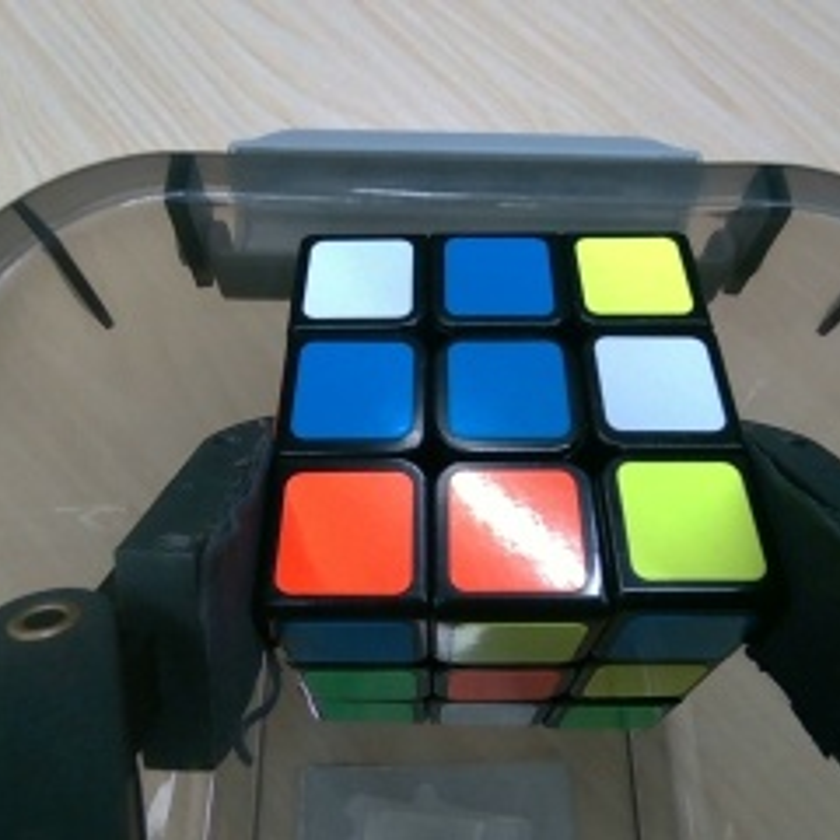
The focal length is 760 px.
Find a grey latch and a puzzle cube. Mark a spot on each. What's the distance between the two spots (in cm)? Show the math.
Grey latch: at (463, 166), depth ≈ 11.8 cm
Puzzle cube: at (505, 411), depth ≈ 9.1 cm
Offset across the image ≈ 3.8 cm
Depth offset = 11.8 − 9.1 = 2.7 cm
Straight-line distance = √(offset across the image² + depth offset²) = √(3.8² + 2.7²) = 4.7 cm
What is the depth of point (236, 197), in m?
0.118
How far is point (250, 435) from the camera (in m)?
0.092
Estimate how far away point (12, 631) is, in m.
0.064
